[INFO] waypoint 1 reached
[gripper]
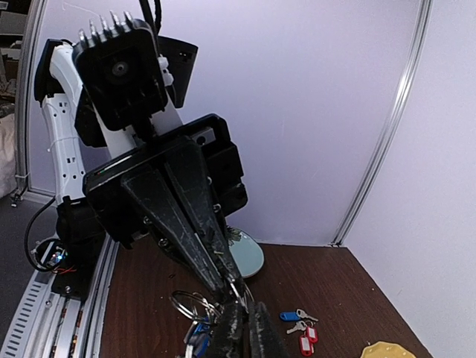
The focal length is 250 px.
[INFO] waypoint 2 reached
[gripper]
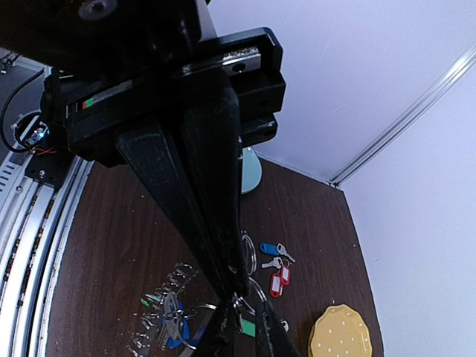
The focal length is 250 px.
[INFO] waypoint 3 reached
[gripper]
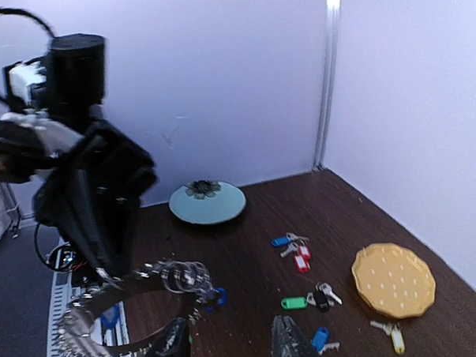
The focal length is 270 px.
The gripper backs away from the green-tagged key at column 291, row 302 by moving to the left.
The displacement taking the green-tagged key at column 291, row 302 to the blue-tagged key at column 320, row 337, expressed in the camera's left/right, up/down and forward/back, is 2 in right, 2 in down and 3 in back.
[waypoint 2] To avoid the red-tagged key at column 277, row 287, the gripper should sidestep left.
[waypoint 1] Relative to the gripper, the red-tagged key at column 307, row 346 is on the right.
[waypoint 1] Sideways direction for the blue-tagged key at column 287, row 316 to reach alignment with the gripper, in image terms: left.
